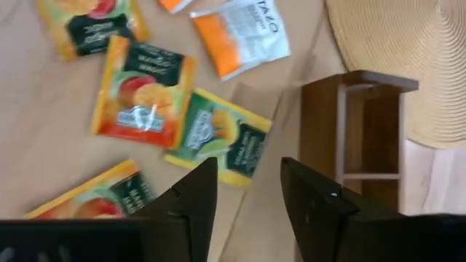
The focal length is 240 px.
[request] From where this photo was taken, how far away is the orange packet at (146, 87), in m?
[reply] 0.183 meters.
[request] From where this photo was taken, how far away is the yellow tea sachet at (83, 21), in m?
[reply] 0.172 meters.
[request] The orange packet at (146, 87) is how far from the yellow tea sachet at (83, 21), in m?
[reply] 0.064 meters.
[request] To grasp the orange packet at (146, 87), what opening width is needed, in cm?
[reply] 6.5 centimeters.
